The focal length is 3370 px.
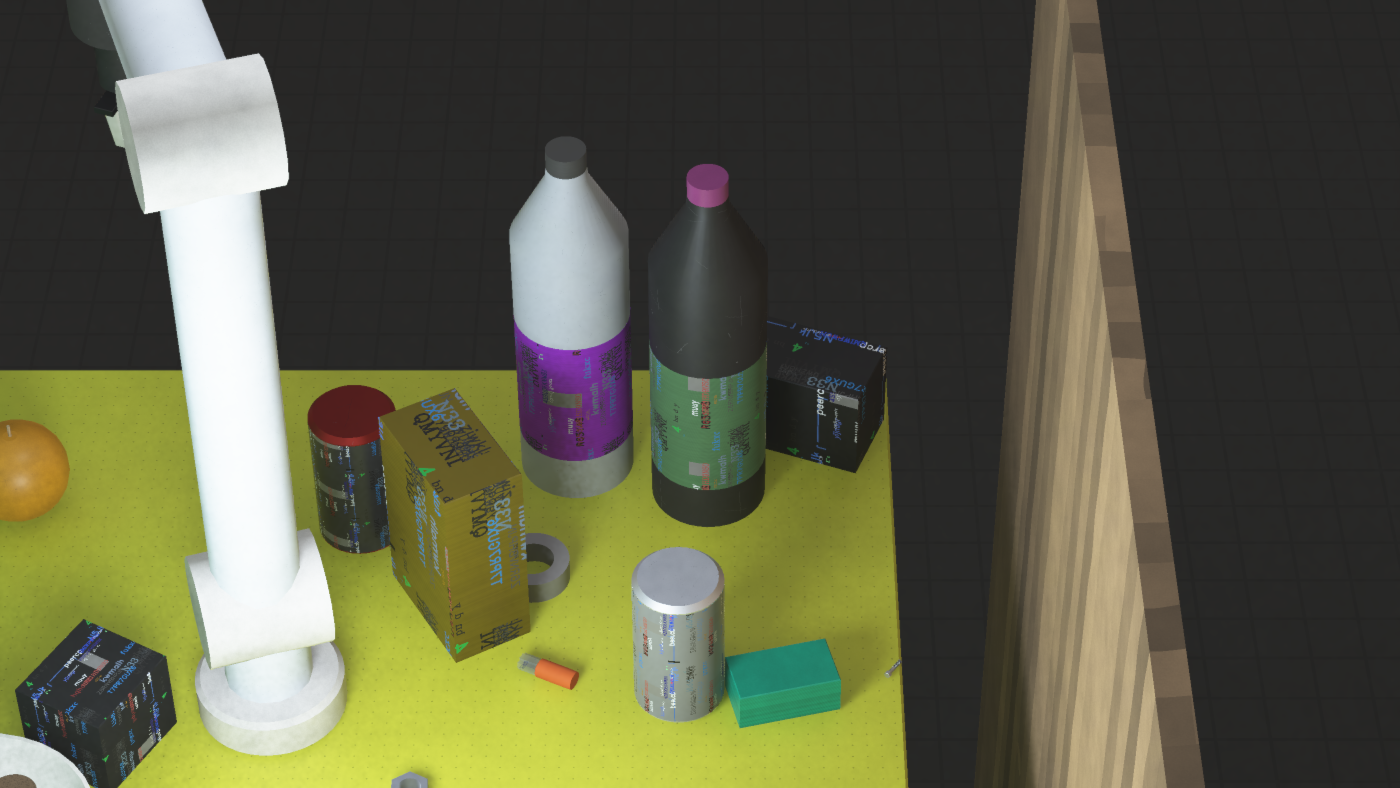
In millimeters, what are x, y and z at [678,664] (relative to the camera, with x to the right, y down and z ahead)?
(-15, 192, 2399)

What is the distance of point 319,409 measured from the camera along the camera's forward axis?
2513 mm

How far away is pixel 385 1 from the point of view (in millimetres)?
4357

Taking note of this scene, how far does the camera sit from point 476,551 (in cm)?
242.5

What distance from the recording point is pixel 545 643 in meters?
2.504

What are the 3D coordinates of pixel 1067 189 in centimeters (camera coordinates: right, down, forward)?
(24.7, -13.7, 226.3)

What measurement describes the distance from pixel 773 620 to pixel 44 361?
1571 millimetres

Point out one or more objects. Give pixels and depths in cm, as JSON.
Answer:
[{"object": "box", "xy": [99, 703], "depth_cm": 236.6}]

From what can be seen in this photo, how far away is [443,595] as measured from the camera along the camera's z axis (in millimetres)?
2457

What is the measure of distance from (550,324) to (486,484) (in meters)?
0.161

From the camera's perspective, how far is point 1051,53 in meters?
2.372

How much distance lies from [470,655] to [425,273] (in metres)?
1.517

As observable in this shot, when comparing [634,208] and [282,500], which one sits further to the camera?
[634,208]

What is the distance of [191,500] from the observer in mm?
2616

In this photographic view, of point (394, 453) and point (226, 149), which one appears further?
point (394, 453)

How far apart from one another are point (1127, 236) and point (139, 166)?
1.988 ft

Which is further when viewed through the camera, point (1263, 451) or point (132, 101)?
point (1263, 451)

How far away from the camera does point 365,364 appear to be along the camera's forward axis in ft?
12.626
